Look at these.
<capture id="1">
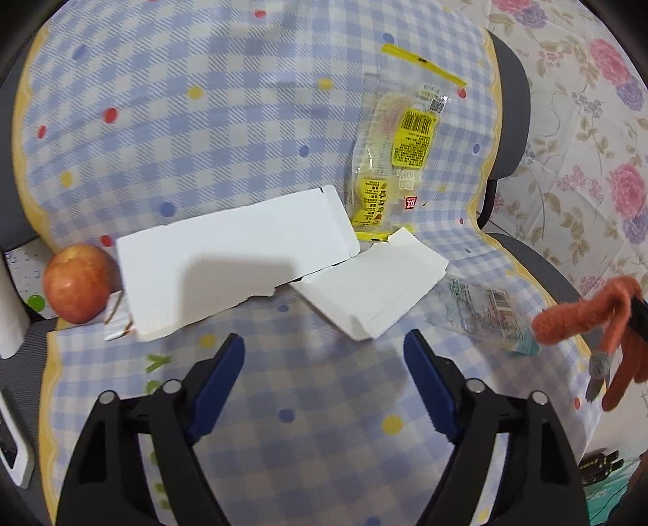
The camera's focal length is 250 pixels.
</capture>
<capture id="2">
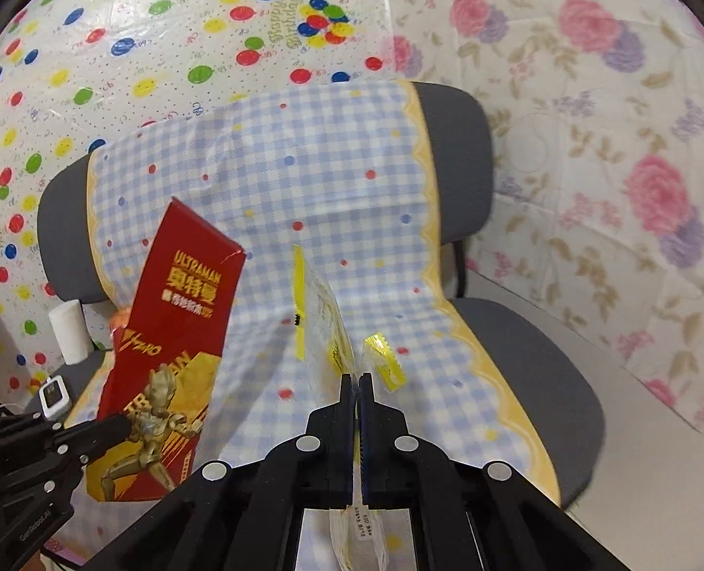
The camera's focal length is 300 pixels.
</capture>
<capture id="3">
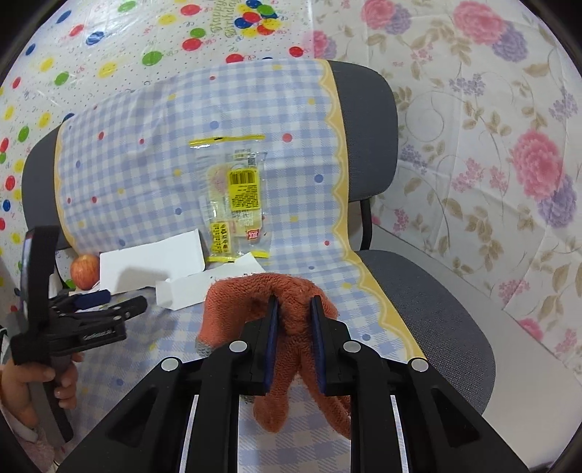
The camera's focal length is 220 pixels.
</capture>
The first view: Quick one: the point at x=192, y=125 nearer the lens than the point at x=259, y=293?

Yes

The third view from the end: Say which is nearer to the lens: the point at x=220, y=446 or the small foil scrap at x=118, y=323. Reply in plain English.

The point at x=220, y=446 is in front.

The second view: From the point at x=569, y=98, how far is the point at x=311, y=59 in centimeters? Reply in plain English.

Around 53.0 centimeters, point to point.

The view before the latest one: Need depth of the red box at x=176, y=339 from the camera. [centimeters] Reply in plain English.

Around 15.9 centimeters.

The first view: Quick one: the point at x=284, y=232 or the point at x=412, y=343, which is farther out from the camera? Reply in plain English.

The point at x=284, y=232 is further away.

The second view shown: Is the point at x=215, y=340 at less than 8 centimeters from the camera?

No

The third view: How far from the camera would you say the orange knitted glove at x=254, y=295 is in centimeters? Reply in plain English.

12.1 centimeters.

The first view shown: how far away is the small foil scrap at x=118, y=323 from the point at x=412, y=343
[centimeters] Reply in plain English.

roughly 20.0 centimeters

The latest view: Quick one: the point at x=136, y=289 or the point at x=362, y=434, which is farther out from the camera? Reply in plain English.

I think the point at x=136, y=289.

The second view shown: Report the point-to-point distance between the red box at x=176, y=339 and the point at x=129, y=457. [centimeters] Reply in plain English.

That's roughly 8.5 centimeters.

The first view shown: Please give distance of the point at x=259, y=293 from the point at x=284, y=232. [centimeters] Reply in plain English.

Straight line: 5.8 centimeters.

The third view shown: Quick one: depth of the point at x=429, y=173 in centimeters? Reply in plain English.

I'd estimate 38.0 centimeters.

